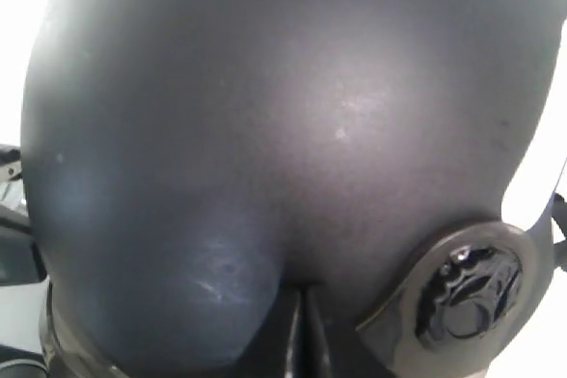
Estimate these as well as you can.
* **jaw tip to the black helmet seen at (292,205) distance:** 3 cm
